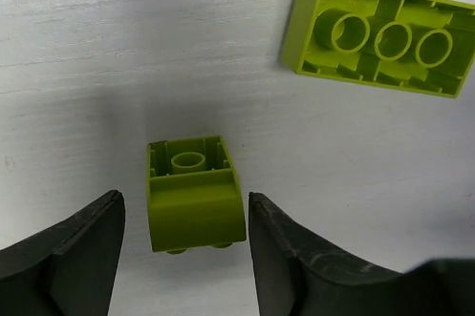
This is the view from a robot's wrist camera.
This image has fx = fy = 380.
Question: Rotate this image 180 degrees: would the small lime green lego seen at column 191, row 193 then appear lower than the flat lime lego seen at column 387, row 35?
Answer: no

Question: Were the wrist camera rolled upside down about its lens axis, would the flat lime lego seen at column 387, row 35 show up to the right or left of the small lime green lego seen at column 191, row 193?
Answer: left

Question: An instruction says 'move ___ from the small lime green lego seen at column 191, row 193 to reach the flat lime lego seen at column 387, row 35' in the camera's view. Which word would make it wrong, left or right?
Answer: left

